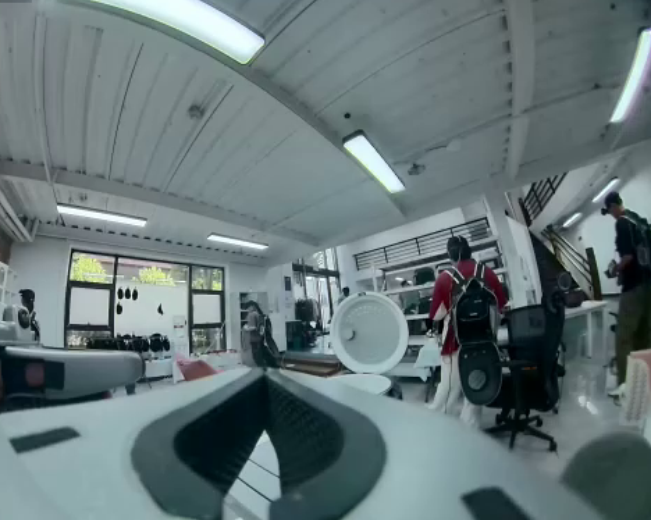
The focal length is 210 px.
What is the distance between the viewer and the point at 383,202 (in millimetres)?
3537

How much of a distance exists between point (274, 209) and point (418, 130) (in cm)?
223.5

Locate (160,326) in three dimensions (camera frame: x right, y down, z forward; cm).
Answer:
(-331.9, 138.6, 333.0)

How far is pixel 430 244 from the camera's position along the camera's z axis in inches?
182.89

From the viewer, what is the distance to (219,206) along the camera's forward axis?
9.305ft

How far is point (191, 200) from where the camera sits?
2.522 meters

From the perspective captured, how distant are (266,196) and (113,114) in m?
2.099

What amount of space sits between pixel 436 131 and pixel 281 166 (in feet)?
5.861

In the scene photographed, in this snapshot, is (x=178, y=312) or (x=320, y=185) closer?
(x=320, y=185)

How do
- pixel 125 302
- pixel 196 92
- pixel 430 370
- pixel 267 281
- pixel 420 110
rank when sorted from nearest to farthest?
pixel 196 92
pixel 420 110
pixel 430 370
pixel 125 302
pixel 267 281

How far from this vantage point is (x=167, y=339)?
3.005 m

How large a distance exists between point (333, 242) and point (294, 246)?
0.990m

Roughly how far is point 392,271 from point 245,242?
2.695 m

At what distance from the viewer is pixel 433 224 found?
4582 mm

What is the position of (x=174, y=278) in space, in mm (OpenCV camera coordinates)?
(-3279, 403, 3826)

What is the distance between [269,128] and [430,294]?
126.97 inches

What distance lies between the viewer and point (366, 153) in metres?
1.891

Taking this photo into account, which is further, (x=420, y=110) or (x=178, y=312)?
(x=178, y=312)

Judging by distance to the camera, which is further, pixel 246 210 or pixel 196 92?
pixel 246 210

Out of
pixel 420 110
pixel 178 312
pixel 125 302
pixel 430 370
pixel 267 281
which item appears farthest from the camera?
pixel 267 281

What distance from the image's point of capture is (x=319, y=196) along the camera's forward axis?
312.0 centimetres

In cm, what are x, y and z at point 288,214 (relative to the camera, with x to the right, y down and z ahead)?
(-61.0, -78.0, 353.7)

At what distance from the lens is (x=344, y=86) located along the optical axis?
1.526m
